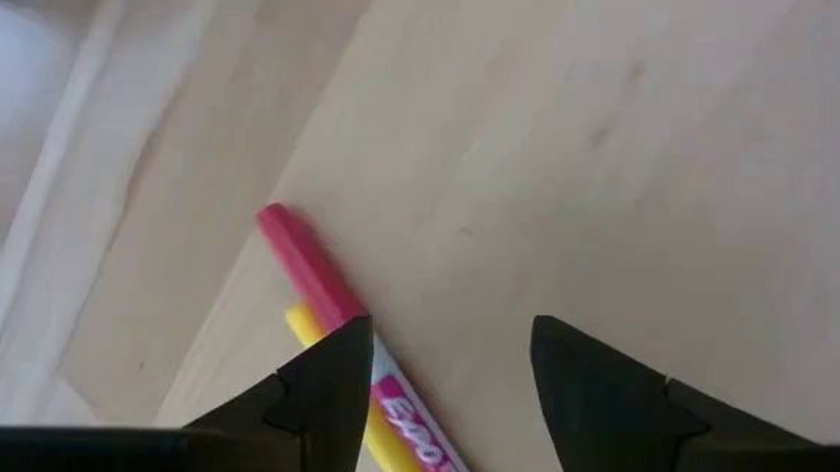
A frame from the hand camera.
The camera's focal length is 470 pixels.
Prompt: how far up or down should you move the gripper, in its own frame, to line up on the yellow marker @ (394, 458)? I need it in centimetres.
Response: Down by 4.1 cm.

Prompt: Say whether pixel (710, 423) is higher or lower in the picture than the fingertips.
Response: Lower.

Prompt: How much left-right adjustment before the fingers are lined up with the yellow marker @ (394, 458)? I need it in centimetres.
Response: Left by 1.0 cm.

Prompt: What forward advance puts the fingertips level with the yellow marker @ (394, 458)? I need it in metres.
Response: About 0.006 m.

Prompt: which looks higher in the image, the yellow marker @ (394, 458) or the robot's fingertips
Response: The robot's fingertips.

